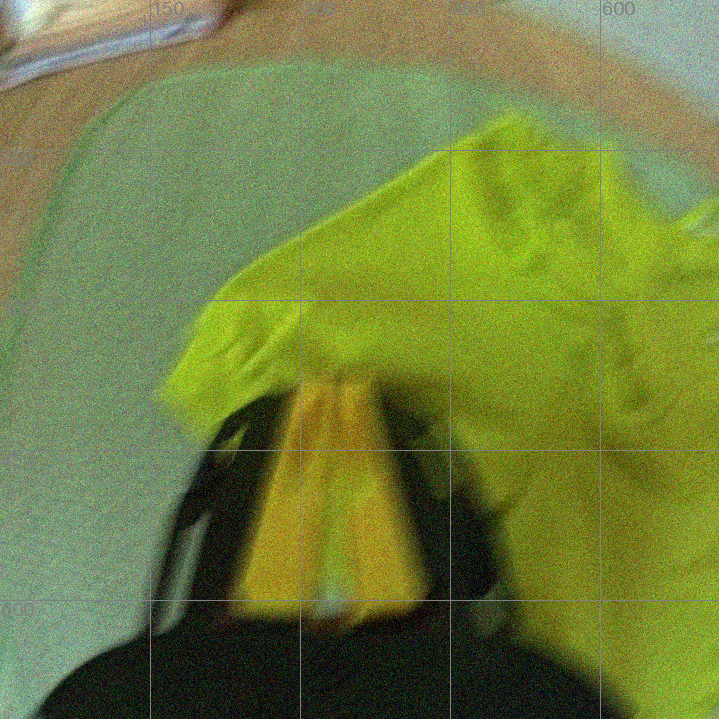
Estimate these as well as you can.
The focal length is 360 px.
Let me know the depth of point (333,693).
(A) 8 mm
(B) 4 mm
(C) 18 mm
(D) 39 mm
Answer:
D
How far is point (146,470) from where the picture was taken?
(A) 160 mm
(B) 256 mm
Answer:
A
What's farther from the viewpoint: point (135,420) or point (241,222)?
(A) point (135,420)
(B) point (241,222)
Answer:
B
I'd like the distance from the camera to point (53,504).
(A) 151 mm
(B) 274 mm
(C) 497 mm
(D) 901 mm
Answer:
A
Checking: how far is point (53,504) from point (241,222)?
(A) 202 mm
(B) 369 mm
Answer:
A
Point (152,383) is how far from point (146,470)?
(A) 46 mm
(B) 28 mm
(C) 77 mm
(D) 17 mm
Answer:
A
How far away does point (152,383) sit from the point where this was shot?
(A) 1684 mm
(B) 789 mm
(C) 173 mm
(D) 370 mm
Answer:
C
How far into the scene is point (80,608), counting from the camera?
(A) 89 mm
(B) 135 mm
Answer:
B
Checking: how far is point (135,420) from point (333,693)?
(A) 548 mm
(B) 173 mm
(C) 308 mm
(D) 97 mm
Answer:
B
